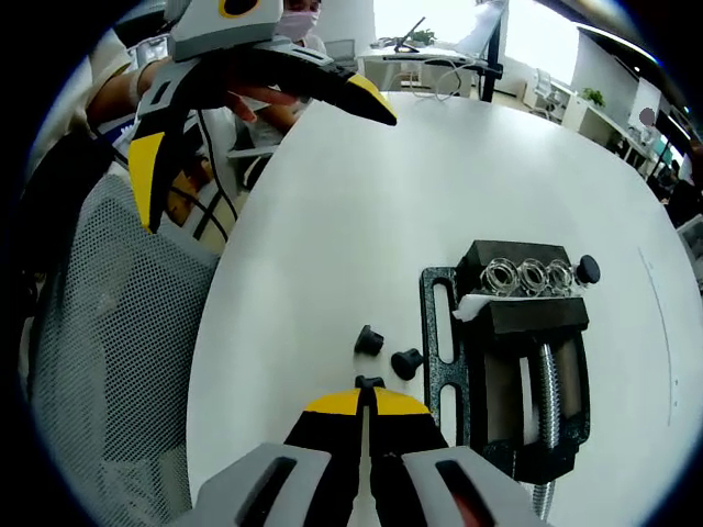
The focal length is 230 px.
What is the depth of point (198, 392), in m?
0.131
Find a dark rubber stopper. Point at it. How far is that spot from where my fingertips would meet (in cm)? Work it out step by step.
Where the fingertips would meet: at (370, 383), depth ≈ 12.5 cm
Dark rubber stopper: at (403, 361), depth ≈ 12.7 cm
Forward = object depth - fingertip depth = 12.7 - 12.5 = 0.2 cm
Right of the fingertips ≈ 1.9 cm
Down from the fingertips ≈ -1.3 cm
Straight-line distance = √(forward² + right² + down²) = √(0.2² + 1.9² + (-1.3)²) = 2.3 cm
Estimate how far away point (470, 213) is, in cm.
19.4
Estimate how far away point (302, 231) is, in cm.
19.9
